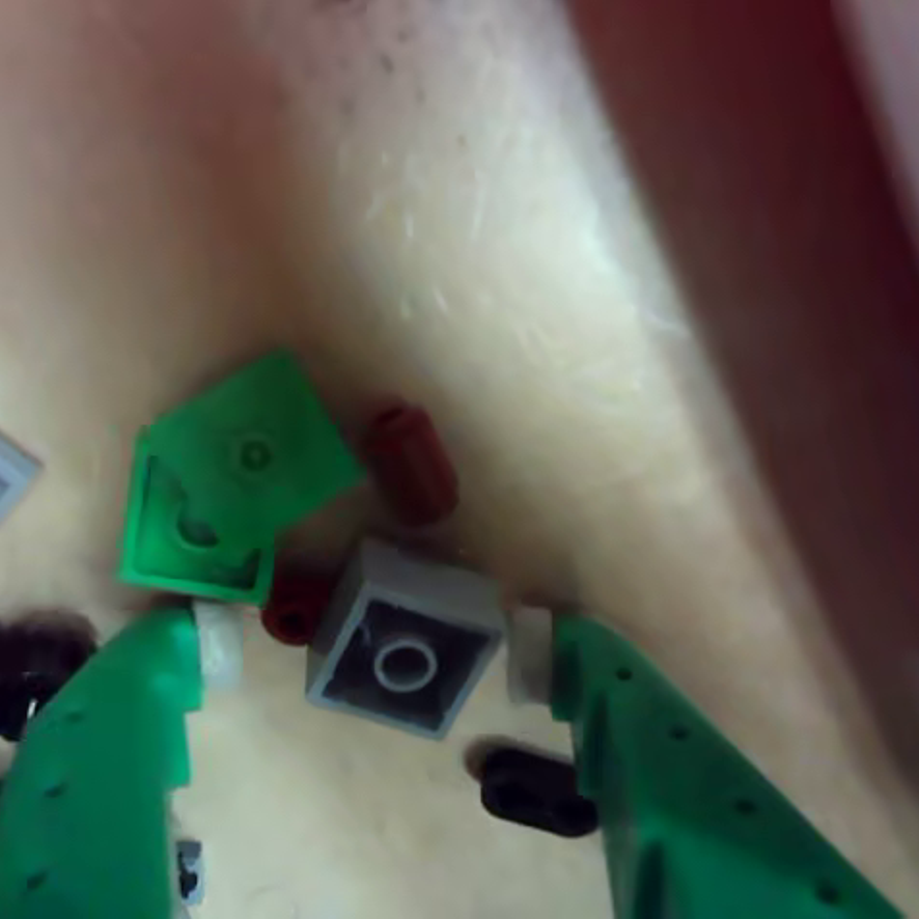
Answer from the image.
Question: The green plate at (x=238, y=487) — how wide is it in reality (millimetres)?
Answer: 26 mm

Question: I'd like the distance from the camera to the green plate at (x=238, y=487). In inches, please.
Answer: 4.3 in

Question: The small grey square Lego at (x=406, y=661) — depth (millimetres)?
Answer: 113 mm

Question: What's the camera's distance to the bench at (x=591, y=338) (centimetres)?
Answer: 10.6 cm

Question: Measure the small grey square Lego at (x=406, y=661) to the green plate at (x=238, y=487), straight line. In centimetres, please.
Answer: 4.0 cm

